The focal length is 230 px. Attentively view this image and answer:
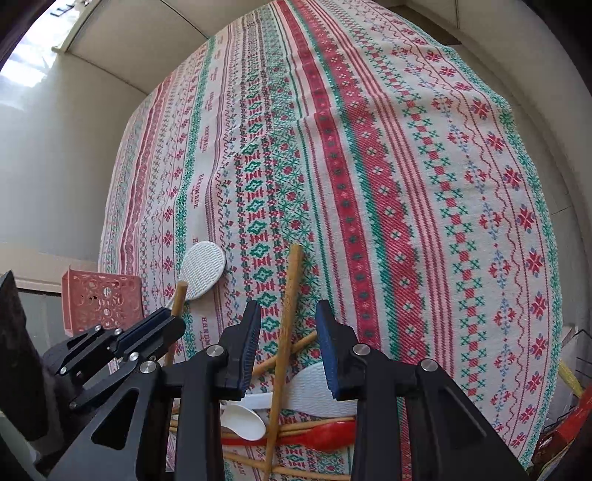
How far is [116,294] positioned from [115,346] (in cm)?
11.6

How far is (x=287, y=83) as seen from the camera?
0.19 meters

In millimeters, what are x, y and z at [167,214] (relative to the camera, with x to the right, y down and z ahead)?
(-138, -40, 228)

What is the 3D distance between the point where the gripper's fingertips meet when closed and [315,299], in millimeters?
23

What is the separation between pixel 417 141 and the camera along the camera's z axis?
0.12 meters

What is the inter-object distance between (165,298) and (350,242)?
194 mm

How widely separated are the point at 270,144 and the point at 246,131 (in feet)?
0.15

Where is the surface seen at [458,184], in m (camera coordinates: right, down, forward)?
(0.107, -0.042, 0.110)

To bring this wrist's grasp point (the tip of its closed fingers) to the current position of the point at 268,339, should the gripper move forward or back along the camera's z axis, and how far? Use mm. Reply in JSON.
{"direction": "forward", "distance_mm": 27}

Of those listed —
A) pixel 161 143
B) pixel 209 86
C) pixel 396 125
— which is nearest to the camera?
pixel 396 125

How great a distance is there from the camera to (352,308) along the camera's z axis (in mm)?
135

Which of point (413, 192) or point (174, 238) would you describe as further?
point (174, 238)

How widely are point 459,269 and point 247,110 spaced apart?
0.24 m

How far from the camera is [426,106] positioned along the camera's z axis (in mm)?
118

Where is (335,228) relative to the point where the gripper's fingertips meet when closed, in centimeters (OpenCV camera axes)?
(2.9, -5.0, 1.6)

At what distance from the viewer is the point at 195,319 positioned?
190 mm

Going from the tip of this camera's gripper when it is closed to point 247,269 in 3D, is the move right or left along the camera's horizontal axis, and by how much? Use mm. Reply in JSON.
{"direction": "left", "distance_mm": 33}

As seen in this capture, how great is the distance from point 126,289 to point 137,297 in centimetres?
1.8

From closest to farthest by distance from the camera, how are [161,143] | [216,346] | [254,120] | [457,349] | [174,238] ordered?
[216,346] < [457,349] < [254,120] < [174,238] < [161,143]

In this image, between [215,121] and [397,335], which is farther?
[215,121]

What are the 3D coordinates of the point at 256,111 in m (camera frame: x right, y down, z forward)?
(-0.034, -0.143, 0.201)

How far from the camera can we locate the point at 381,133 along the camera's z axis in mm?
135

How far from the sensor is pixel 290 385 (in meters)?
0.14

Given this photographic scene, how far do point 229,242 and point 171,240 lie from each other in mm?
84

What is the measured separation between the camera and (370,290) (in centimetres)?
13.1

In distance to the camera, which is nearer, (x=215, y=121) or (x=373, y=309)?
(x=373, y=309)

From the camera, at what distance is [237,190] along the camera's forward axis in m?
0.19
